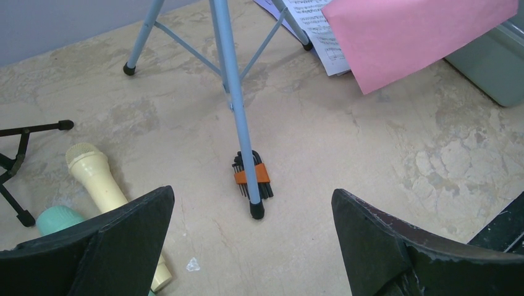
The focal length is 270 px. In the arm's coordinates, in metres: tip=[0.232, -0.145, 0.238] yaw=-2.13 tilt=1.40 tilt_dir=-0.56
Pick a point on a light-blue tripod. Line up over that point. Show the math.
Light-blue tripod: at (228, 71)
Where the gripper would land: (259, 262)
Gap right in the picture ≈ -0.033 m
Gap up in the picture ≈ 0.167 m
Picture right, in the arm's axes = (cos(yaw), sin(yaw)) = (cos(-2.13), sin(-2.13)) = (-0.531, -0.848)
Picture up, in the arm's axes = (-sin(yaw), cos(yaw)) = (0.848, -0.531)
Move = gap right × picture right + gap up × picture up = -0.033 × (-0.531, -0.848) + 0.167 × (0.848, -0.531) = (0.159, -0.061) m
Goal = tip + move = (0.232, -0.145) + (0.159, -0.061) = (0.391, -0.206) m
Distance to move = √(0.159² + (-0.061)²) = 0.170 m
Lined up before moving (within 0.02 m)? 0.170 ≥ 0.02, so no
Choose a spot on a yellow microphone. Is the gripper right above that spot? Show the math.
Yellow microphone: at (86, 160)
Where the gripper would land: (259, 262)
Gap right in the picture ≈ -0.238 m
Gap up in the picture ≈ 0.122 m
Picture right, in the arm's axes = (cos(yaw), sin(yaw)) = (cos(-2.13), sin(-2.13)) = (-0.531, -0.848)
Picture up, in the arm's axes = (-sin(yaw), cos(yaw)) = (0.848, -0.531)
Move = gap right × picture right + gap up × picture up = -0.238 × (-0.531, -0.848) + 0.122 × (0.848, -0.531) = (0.230, 0.137) m
Goal = tip + move = (0.232, -0.145) + (0.230, 0.137) = (0.462, -0.008) m
Distance to move = √(0.230² + 0.137²) = 0.268 m
Lined up (within 0.02 m)? 0.268 ≥ 0.02, so no
